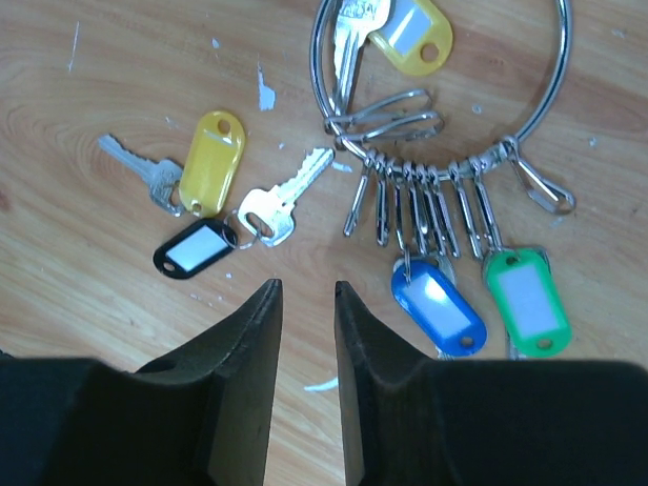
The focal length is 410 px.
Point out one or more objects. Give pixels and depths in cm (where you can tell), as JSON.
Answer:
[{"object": "keyring", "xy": [560, 66]}, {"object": "green tag", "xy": [528, 297], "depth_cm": 15.8}, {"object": "black-tagged key", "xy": [277, 203], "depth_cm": 17.8}, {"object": "loose yellow key", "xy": [210, 161], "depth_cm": 17.7}, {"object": "mounted yellow key", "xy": [411, 31], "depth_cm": 13.8}, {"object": "blue tag", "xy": [439, 304], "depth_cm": 16.9}]

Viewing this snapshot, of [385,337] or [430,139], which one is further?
[430,139]

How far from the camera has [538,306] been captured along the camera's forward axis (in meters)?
0.158

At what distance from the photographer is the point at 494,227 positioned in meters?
0.147

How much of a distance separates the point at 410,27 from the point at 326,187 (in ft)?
0.218

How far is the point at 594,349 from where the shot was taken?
16.2 centimetres

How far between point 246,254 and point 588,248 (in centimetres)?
14.1

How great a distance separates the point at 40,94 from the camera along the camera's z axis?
7.64 inches

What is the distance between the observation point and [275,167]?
173 millimetres

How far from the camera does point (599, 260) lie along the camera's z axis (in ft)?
0.492

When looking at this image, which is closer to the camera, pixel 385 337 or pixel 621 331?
pixel 385 337

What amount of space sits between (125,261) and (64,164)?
0.187ft

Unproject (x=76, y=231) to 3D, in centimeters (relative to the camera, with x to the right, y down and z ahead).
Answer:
(-13.3, -0.6, 21.9)

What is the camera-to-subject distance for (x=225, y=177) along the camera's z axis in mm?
178

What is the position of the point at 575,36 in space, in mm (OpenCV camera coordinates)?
(81, -66, 128)

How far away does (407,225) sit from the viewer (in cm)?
16.4

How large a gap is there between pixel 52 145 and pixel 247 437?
190 millimetres

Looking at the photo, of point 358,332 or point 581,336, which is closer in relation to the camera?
point 358,332
